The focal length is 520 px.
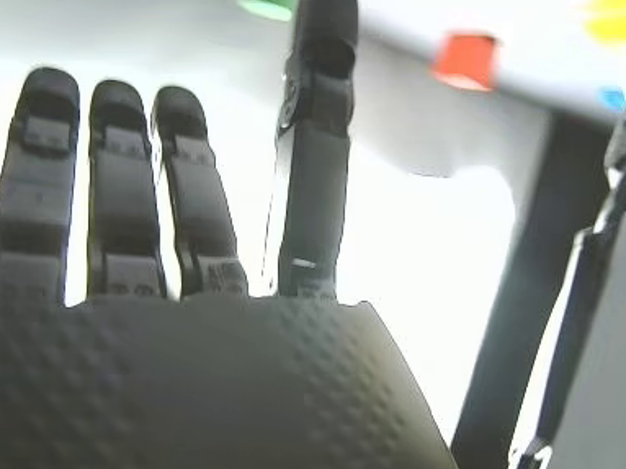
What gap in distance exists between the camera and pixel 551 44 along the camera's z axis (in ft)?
1.096

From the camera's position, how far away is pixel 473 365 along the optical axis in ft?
2.121

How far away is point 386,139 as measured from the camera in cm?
46.8

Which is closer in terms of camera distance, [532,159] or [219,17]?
[219,17]

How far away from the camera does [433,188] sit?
517mm

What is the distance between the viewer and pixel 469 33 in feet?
1.148

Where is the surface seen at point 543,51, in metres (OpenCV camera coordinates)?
(0.155, -0.123, 0.356)

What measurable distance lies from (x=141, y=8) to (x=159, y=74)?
1.54 inches

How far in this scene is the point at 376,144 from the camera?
464 mm

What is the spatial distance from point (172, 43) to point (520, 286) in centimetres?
50.3

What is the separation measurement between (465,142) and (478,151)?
0.92 inches

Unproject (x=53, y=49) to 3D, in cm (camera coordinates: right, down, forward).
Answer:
(-14.6, -10.4, 29.4)

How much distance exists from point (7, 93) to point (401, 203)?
33.4cm

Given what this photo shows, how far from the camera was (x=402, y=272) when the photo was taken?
527 mm

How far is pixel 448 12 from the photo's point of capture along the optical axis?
1.033ft

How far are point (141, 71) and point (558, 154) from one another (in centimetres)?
48.1

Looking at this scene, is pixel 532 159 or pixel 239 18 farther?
pixel 532 159

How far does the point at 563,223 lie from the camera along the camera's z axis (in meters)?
0.649

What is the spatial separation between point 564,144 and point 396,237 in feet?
0.843

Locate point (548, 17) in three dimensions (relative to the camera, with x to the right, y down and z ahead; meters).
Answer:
(0.128, -0.118, 0.287)
